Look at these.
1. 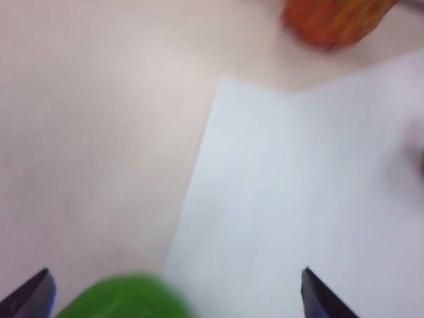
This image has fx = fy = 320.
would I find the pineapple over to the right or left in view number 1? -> right
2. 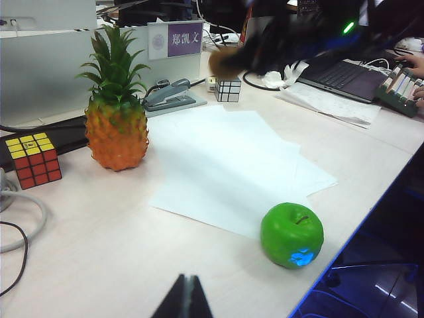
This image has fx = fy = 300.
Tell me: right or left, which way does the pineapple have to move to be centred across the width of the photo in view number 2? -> right
